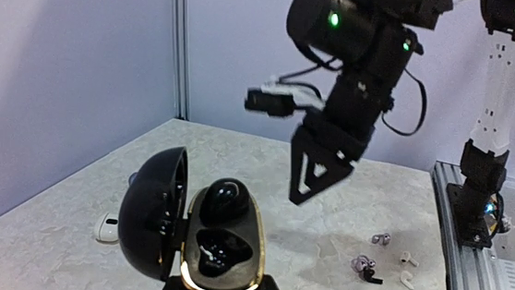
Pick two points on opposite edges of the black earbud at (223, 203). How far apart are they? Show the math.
True size ~ 1.3 cm
Edge pixels: (216, 181), (229, 221)
Size in pixels = sqrt((229 - 216)**2 + (221 - 181)**2) = 42 px
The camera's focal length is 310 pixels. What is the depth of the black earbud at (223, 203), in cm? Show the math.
Depth = focal length * true size / size in pixels = 310 * 1.3 / 42 = 9.6 cm
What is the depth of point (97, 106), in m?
0.670
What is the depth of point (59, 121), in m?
0.584
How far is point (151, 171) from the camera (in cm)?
9.3
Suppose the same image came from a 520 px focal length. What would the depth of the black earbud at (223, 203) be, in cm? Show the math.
Depth = focal length * true size / size in pixels = 520 * 1.3 / 42 = 16.1 cm
